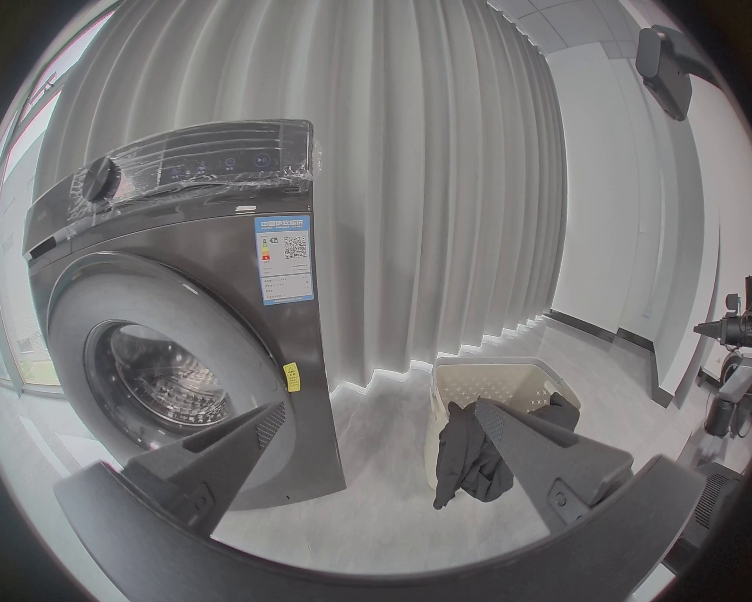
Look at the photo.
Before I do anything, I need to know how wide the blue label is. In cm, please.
6.7 cm
